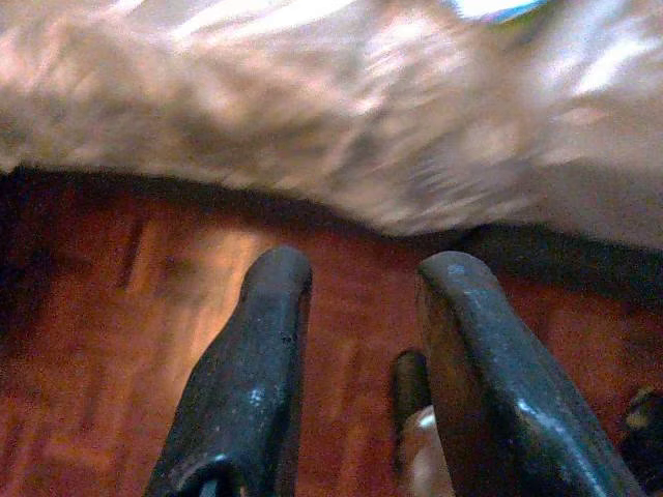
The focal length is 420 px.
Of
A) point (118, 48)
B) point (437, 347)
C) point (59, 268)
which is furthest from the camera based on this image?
point (59, 268)

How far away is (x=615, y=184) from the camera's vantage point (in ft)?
1.013

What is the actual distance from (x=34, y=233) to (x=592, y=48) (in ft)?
3.136

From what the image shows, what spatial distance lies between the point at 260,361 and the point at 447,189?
0.319 metres

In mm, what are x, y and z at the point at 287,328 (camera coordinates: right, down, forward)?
(-8, 13, 68)

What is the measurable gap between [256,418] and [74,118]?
1.308ft

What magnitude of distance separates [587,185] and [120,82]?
0.368 m

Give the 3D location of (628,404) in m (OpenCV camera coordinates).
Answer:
(0.450, 0.240, 0.632)

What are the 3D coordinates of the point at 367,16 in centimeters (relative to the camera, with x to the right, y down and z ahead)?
(2.3, -15.9, 28.4)

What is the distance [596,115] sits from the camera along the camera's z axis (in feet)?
0.895

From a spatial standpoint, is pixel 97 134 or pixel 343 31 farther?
pixel 97 134

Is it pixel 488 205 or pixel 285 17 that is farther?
pixel 488 205

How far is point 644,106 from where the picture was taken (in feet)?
0.875

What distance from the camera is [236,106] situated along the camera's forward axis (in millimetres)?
314

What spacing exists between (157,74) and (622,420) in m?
0.764

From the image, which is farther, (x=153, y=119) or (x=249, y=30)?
(x=153, y=119)

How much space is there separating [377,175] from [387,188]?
0.068 feet

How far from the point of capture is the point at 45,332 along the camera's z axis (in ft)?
2.563

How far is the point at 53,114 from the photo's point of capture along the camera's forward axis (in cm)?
36.0

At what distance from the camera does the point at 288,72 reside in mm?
297

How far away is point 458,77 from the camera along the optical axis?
0.276 meters

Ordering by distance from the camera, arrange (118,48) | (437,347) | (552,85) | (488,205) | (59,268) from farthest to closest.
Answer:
(59,268)
(488,205)
(118,48)
(552,85)
(437,347)

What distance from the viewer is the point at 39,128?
38.8 cm
